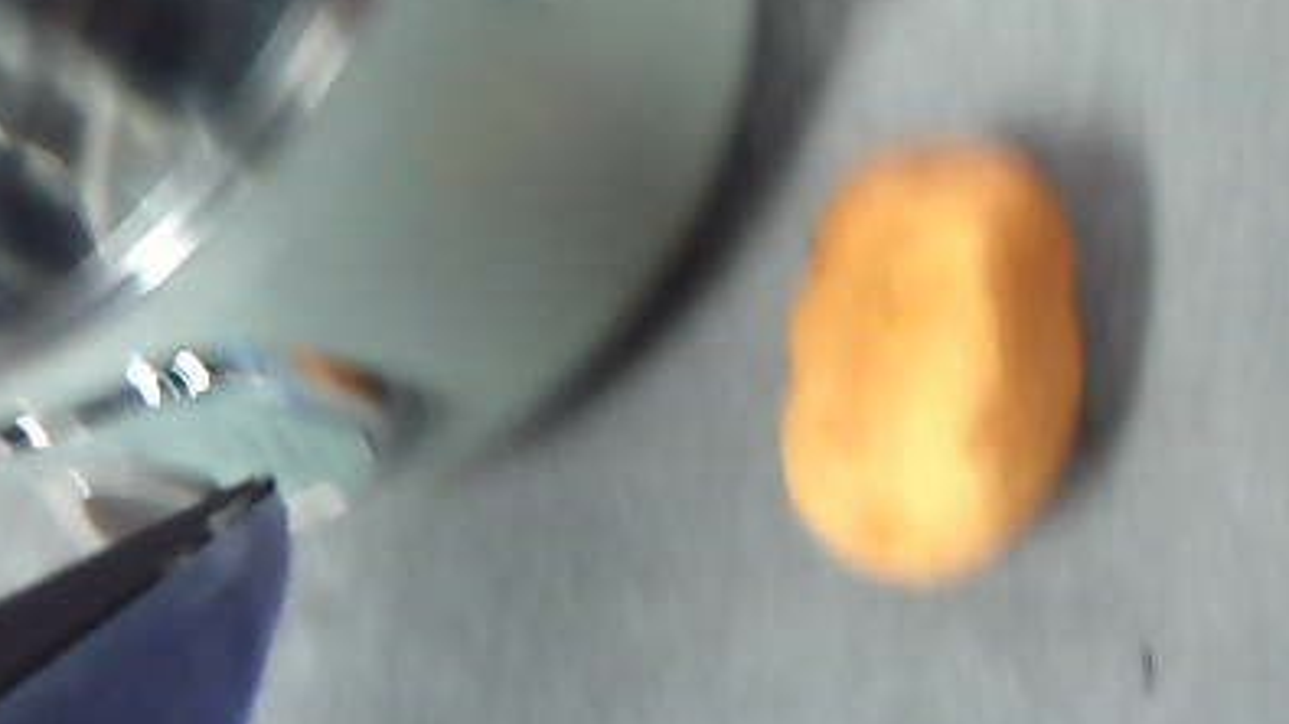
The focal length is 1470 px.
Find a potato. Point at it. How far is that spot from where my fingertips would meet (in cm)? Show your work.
Where the fingertips would meet: at (824, 517), depth ≈ 13.4 cm
Potato: at (934, 353), depth ≈ 28.6 cm
Forward = object depth - fingertip depth = 28.6 - 13.4 = 15.2 cm
Right of the fingertips ≈ 2.1 cm
Down from the fingertips ≈ -0.2 cm
Total distance = √(forward² + right² + down²) = √(15.2² + 2.1² + (-0.2)²) = 15.3 cm
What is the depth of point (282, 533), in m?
0.11
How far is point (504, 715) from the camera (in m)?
0.37
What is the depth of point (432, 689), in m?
0.38
